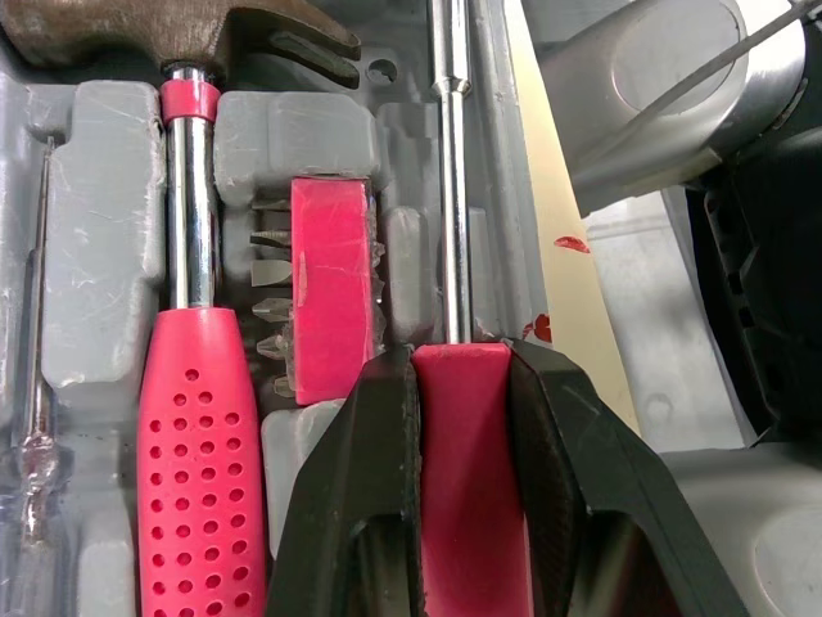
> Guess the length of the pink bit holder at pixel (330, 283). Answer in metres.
0.05 metres.
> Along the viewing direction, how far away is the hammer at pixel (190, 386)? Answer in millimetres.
90 millimetres.
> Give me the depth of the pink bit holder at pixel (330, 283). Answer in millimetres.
99 millimetres.
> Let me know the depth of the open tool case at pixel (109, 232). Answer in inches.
4 inches.
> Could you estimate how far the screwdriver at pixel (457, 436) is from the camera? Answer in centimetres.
9 centimetres.
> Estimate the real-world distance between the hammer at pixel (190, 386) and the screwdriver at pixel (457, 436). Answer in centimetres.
5 centimetres.
